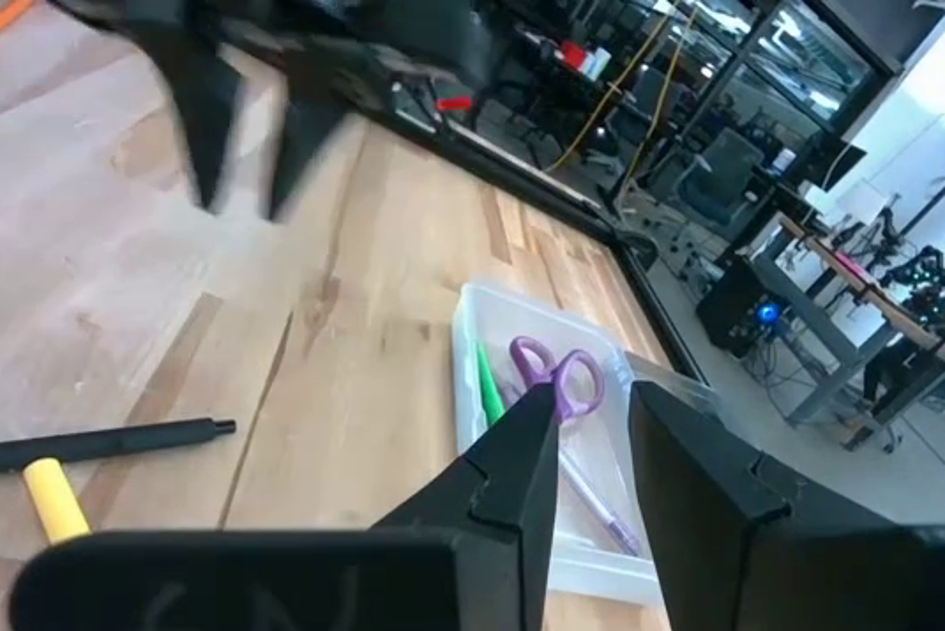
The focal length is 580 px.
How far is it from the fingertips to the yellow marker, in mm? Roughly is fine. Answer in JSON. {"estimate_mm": 195}
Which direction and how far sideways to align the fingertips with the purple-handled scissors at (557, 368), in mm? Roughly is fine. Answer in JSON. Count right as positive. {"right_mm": -6}
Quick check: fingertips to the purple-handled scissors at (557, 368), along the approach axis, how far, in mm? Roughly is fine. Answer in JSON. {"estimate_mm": 278}
